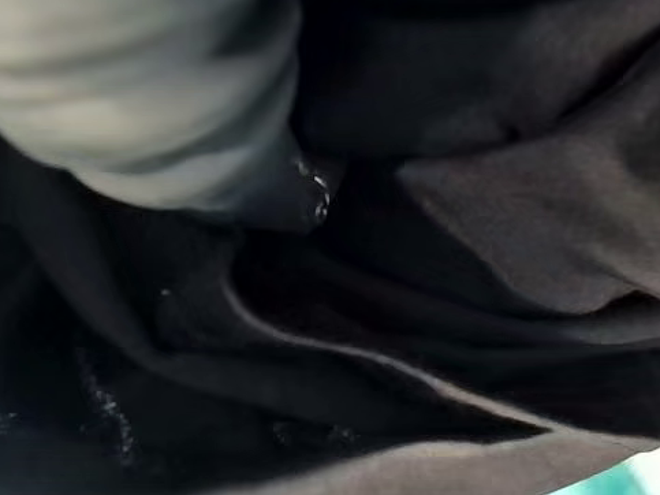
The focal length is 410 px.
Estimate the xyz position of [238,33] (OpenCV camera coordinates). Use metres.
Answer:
(-0.011, -0.026, 0.052)

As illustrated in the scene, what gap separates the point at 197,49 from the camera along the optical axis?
62 mm

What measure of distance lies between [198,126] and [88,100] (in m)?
0.013

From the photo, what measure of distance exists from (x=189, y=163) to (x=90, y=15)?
2.1 cm

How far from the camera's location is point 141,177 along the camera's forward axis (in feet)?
0.201

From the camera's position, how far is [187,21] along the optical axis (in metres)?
0.055

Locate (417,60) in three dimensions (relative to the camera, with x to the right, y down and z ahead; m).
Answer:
(0.015, -0.032, 0.070)

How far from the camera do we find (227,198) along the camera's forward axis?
6.7 centimetres

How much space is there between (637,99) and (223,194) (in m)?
0.069

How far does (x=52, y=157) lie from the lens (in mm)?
59

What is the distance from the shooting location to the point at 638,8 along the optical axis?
6.4 centimetres

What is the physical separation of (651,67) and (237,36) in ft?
0.217

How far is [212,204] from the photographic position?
0.068 metres

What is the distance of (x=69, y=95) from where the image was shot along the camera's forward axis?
5.1 cm

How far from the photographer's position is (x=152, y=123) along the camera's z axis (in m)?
0.055

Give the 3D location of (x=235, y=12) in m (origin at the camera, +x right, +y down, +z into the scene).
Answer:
(-0.011, -0.028, 0.051)

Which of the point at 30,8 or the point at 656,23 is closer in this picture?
the point at 30,8
